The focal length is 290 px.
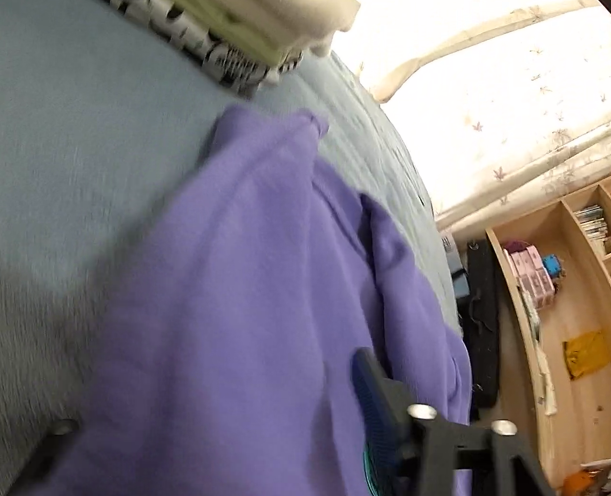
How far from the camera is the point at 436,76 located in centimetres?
93.2

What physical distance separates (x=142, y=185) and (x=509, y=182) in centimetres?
150.9

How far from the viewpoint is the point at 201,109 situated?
6.37 inches

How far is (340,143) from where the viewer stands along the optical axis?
15.10 inches

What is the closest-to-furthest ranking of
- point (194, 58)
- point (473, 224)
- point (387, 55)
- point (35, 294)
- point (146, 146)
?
point (35, 294) → point (146, 146) → point (194, 58) → point (387, 55) → point (473, 224)

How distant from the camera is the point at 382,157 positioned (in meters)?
0.601

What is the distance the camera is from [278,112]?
262mm

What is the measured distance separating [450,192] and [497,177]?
256 millimetres

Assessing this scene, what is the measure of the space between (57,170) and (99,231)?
0.094 feet

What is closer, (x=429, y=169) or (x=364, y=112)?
(x=364, y=112)

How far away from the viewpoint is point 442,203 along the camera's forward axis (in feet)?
4.303

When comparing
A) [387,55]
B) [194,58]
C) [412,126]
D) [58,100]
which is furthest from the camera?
[412,126]

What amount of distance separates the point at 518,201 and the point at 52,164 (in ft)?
5.489

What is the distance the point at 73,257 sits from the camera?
0.071 m

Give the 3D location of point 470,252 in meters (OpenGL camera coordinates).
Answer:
(0.763, -0.003, -1.204)

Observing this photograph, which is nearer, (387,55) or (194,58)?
(194,58)

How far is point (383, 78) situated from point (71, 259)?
1207mm

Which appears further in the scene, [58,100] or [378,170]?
[378,170]

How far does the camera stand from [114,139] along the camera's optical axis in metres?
0.098

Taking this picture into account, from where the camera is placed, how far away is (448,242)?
1.393 metres

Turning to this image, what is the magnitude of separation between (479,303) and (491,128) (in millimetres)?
784

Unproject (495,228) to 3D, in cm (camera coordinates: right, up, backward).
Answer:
(94.2, 11.9, -123.5)

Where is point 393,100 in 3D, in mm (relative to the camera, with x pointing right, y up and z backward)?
(362, 596, -1042)
